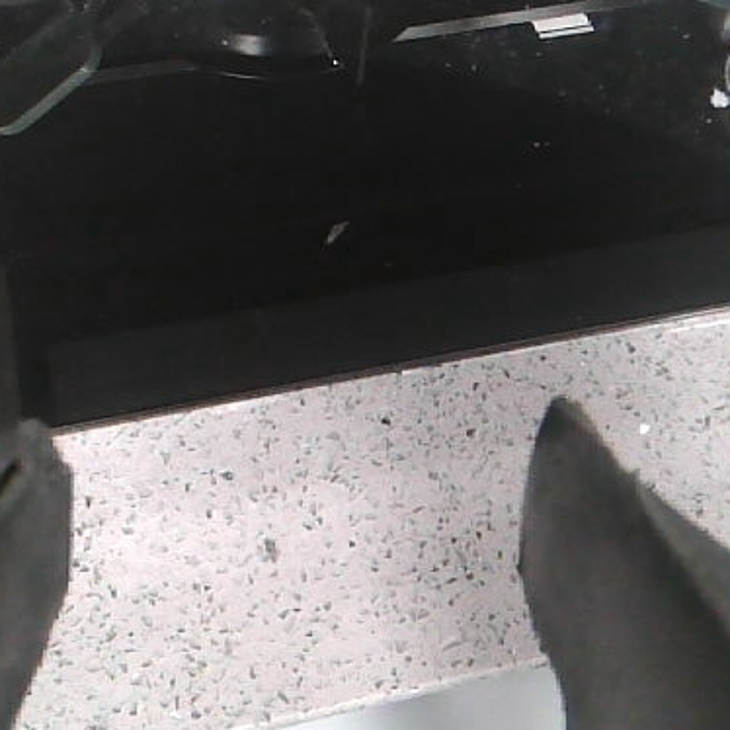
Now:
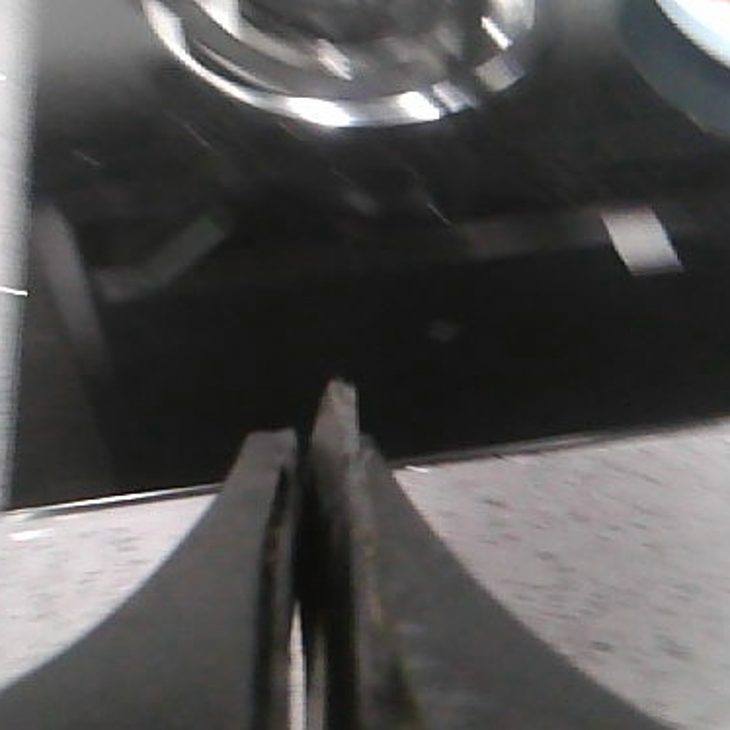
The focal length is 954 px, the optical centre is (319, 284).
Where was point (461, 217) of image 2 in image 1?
[357, 87]
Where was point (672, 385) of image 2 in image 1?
[572, 282]
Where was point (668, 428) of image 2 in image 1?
[565, 330]
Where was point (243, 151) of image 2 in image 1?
[106, 2]
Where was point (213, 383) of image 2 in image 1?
[83, 295]
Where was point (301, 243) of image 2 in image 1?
[177, 121]
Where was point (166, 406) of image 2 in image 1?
[31, 324]
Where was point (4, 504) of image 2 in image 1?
out of view
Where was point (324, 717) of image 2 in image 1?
on the gripper
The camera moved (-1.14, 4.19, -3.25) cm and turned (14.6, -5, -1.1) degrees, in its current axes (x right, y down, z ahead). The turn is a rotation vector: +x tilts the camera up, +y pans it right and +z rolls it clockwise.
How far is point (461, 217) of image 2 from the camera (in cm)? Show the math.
Same point in image 1: (357, 87)
Lens distortion: small
Without the rotation = (357, 87) rotated by (-14.6, 5, 1.1) degrees = (441, 334)
Shift in y = 334 - 217 = 117 px
Pixels from centre = 334 - 284 = 50 px
Depth = (focal length * move down - pixels from centre * move ahead) / shift = (954 * 4.19 - 50 * (-3.25)) / 117 = (3997.26 - (-162.5)) / 117 = 4159.76 / 117 = 35.6 cm
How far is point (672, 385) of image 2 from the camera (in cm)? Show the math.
Same point in image 1: (572, 282)
Lens distortion: small
Without the rotation = (572, 282) rotated by (-14.6, 5, 1.1) degrees = (672, 540)
Shift in y = 540 - 385 = 155 px
Pixels from centre = 540 - 284 = 256 px
Depth = (focal length * move down - pixels from centre * move ahead) / shift = (954 * 4.19 - 256 * (-3.25)) / 155 = (3997.26 - (-832)) / 155 = 4829.26 / 155 = 31.2 cm
